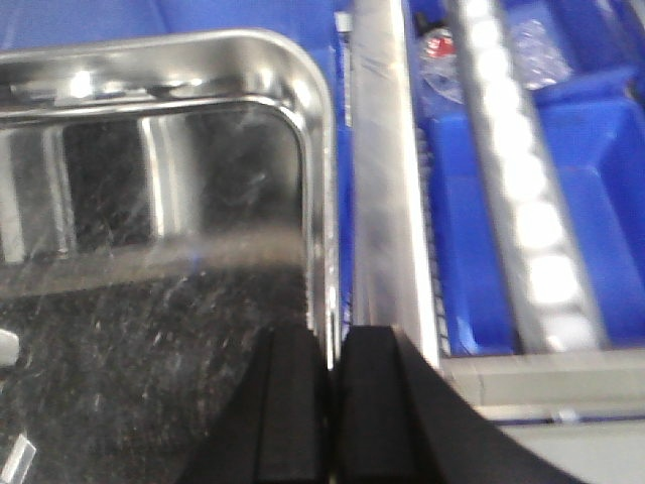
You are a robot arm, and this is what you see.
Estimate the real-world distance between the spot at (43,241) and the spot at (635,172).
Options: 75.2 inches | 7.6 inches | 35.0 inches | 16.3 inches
35.0 inches
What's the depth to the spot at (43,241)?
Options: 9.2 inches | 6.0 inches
9.2 inches
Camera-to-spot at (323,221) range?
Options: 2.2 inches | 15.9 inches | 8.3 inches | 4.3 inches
8.3 inches
